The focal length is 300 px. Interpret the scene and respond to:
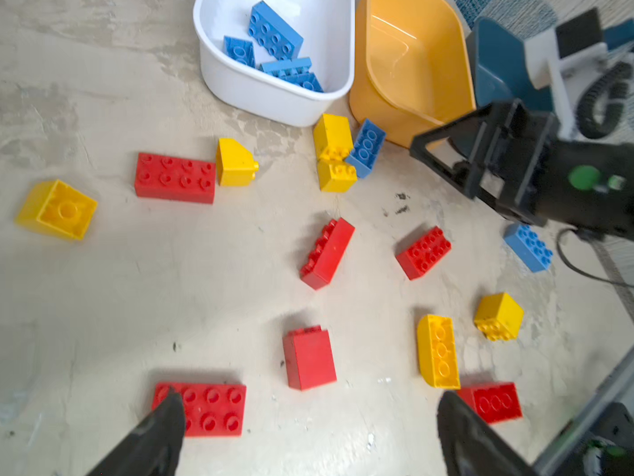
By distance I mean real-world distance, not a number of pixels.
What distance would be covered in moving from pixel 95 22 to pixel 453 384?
1.611ft

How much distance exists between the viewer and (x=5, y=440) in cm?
18.4

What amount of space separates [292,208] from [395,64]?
30.2 cm

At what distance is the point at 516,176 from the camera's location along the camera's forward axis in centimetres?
21.4

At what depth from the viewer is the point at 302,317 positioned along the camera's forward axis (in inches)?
11.15

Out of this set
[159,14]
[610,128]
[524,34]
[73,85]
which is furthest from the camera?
[524,34]

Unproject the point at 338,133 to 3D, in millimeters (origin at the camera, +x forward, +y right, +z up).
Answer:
(330, 23, 108)

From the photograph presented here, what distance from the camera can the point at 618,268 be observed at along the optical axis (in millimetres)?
550

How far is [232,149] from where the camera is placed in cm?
27.3

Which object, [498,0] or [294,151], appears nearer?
[294,151]

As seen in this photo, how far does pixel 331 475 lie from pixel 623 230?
270 millimetres

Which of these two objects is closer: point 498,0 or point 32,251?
point 32,251

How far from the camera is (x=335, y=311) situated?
0.979 ft

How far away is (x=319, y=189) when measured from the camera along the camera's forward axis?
0.336 metres

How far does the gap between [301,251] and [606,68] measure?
270 mm

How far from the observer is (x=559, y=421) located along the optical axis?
1.206 ft

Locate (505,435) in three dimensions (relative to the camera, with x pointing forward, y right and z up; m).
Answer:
(0.331, 0.202, -0.198)

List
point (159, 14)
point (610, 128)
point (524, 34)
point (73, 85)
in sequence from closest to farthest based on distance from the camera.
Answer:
point (610, 128), point (73, 85), point (159, 14), point (524, 34)

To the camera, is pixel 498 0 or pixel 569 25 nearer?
pixel 569 25

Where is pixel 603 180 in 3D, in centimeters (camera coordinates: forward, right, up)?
(19.8, 18.6, 3.5)

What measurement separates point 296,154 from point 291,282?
0.448ft

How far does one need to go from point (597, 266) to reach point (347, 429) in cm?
51.4

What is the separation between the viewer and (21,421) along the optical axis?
0.623 feet
